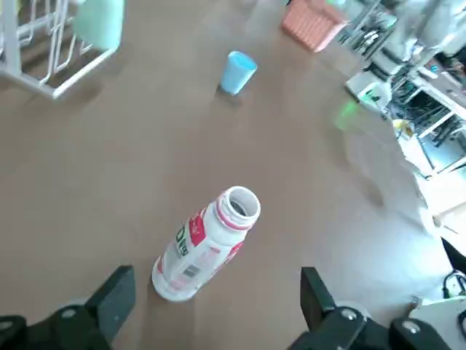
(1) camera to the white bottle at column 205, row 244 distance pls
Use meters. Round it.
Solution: 0.27
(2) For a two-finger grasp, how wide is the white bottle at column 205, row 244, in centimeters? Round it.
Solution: 6
